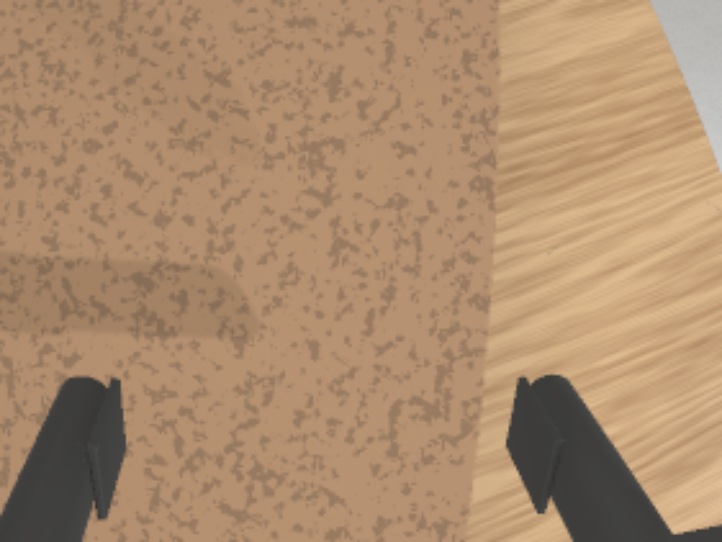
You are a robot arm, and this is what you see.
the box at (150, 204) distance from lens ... 0.17m
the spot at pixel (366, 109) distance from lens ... 0.18m
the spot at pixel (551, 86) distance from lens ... 0.20m
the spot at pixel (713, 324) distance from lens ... 0.20m
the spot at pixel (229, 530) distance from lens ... 0.17m
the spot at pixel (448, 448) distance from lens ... 0.17m
